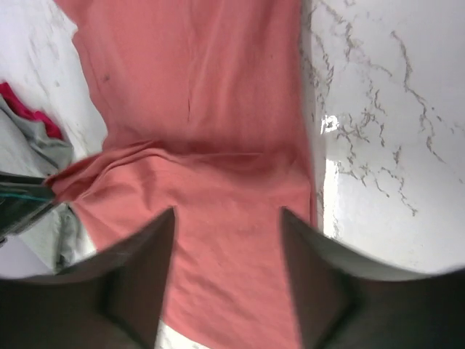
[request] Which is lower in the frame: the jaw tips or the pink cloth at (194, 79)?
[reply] the jaw tips
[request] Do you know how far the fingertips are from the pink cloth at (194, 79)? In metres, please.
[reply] 0.124 m
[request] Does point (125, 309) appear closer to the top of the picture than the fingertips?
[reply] no
